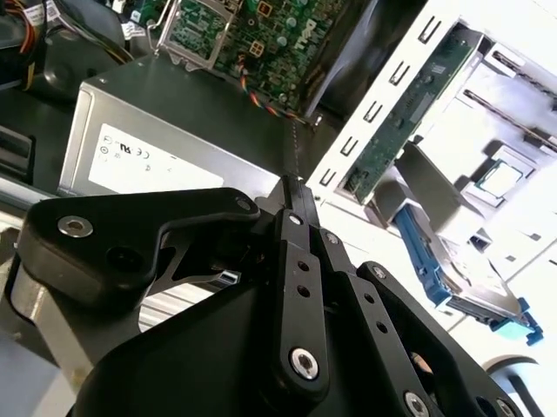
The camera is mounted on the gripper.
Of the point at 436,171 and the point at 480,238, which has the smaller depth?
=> The point at 436,171
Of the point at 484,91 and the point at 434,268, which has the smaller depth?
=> The point at 434,268
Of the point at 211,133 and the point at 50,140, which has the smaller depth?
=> The point at 211,133
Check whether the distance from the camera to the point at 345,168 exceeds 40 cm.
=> No
